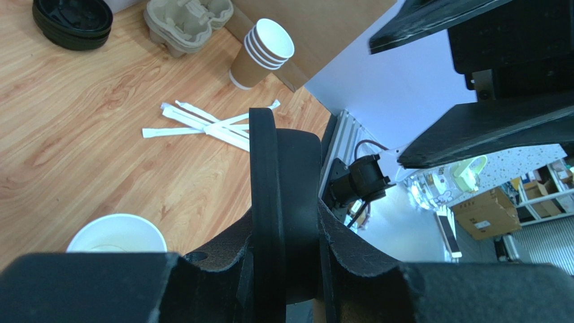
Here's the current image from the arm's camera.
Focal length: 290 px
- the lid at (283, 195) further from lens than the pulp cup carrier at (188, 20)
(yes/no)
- No.
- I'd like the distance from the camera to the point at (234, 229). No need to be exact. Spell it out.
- Four inches.
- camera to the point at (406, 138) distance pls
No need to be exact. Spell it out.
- Thirty-five inches.
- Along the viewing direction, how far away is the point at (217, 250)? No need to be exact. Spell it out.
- Three inches.
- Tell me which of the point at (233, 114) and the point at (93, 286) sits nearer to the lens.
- The point at (93, 286).
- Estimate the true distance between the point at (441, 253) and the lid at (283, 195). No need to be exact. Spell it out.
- Thirty-eight inches.
